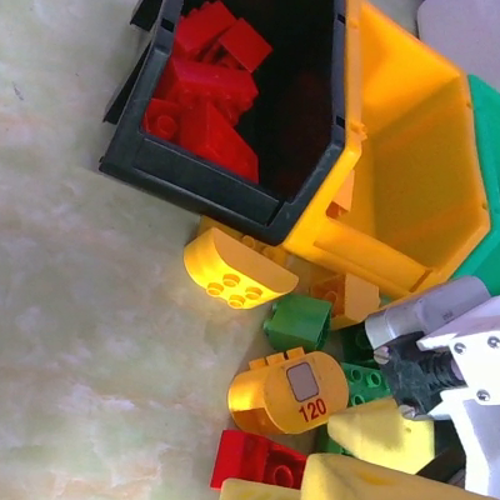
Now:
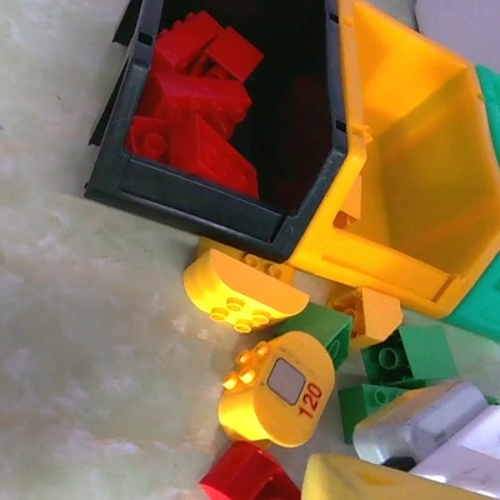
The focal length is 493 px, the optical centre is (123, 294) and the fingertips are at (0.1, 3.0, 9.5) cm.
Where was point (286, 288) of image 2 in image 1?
[279, 269]
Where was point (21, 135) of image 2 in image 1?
[40, 107]
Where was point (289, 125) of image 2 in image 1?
[292, 117]
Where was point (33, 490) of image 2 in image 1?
[38, 436]
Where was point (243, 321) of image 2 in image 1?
[236, 297]
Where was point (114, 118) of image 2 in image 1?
[133, 98]
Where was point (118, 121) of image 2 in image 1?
[136, 101]
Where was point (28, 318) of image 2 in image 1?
[40, 279]
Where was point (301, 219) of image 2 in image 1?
[297, 206]
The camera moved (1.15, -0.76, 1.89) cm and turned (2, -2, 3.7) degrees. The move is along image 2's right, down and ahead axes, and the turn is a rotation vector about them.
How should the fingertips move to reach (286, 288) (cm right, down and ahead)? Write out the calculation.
Match in image 1: (279, 269)
Lens distortion: small
With the camera's turn undone = (279, 269) rotated by (-2, 2, -3.7) degrees = (296, 275)
Parallax in y = 275 − 288 = -13 px
Pixels from centre = 275 − 294 = -19 px
Depth = (focal length × move down − pixels from centre × move ahead) ÷ parallax = (493 × (-0.76) − (-19) × 1.89) ÷ (-13) = (-374.68 − (-35.91)) ÷ (-13) = -338.77 ÷ (-13) = 26.1 cm
Right of the camera = (x − centre x) × depth ÷ focal length = (286 − 123) × 26.1 ÷ 493 = 8.6 cm
Down from the camera = (y − centre y) × depth ÷ focal length = (288 − 294) × 26.1 ÷ 493 = -0.3 cm
Offset = (right, down, depth) − fingertips = (8.6, -0.3, 26.1) − (0.1, 3.0, 9.5) = (8.5, -3.3, 16.6) cm
Between the fingers? no
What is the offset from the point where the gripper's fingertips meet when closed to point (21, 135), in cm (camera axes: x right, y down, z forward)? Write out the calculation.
Match in image 1: (40, 107)
Lens distortion: small
With the camera's turn undone = (40, 107) rotated by (-2, 2, -3.7) degrees = (47, 132)
Parallax in x = 47 − 21 = 26 px
Pixels from centre = 47 − 123 = -76 px
Depth = (focal length × move right − pixels from centre × move ahead) ÷ parallax = (493 × 1.15 − (-76) × 1.89) ÷ 26 = (566.95 − (-143.64)) ÷ 26 = 710.59 ÷ 26 = 27.3 cm
Right of the camera = (x − centre x) × depth ÷ focal length = (21 − 123) × 27.3 ÷ 493 = -5.6 cm
Down from the camera = (y − centre y) × depth ÷ focal length = (135 − 294) × 27.3 ÷ 493 = -8.8 cm
Offset = (right, down, depth) − fingertips = (-5.6, -8.8, 27.3) − (0.1, 3.0, 9.5) = (-5.7, -11.8, 17.8) cm
Between the fingers? no
